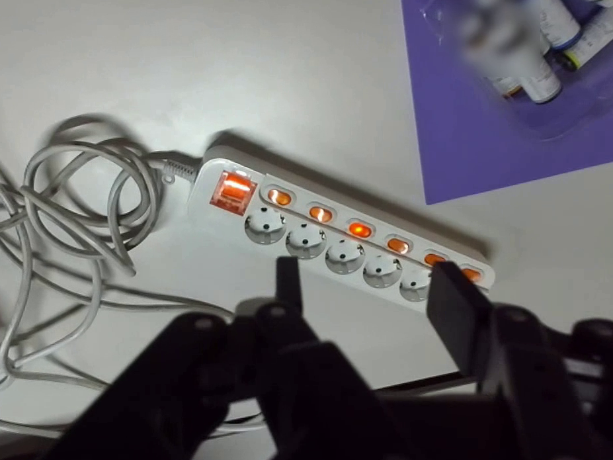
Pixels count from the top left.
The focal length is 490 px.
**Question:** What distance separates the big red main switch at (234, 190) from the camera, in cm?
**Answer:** 42.8

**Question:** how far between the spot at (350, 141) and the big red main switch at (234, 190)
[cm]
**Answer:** 12.1

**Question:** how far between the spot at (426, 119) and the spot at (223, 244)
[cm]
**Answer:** 23.3

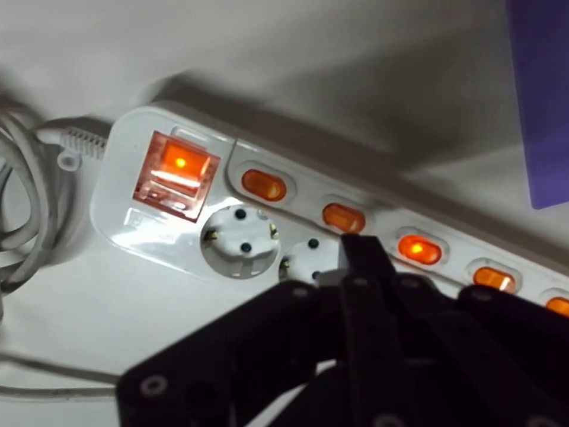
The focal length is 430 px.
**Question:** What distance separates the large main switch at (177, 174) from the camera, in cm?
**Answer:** 20.4

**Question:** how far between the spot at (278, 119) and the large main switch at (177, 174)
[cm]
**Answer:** 6.6

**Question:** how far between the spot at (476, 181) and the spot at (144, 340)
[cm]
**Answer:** 22.3

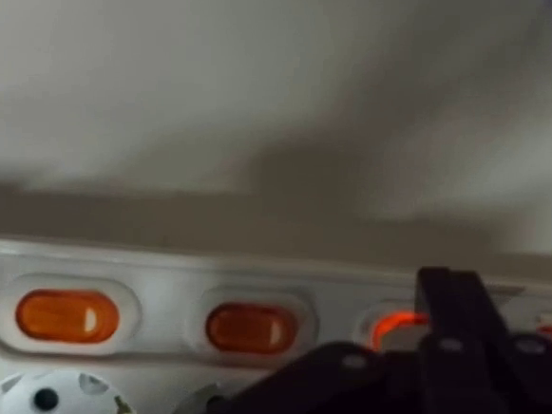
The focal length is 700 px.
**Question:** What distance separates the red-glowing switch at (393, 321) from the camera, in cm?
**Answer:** 17.1

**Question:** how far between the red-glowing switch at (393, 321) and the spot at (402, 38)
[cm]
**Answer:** 9.3

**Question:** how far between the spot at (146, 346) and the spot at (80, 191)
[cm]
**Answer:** 5.7

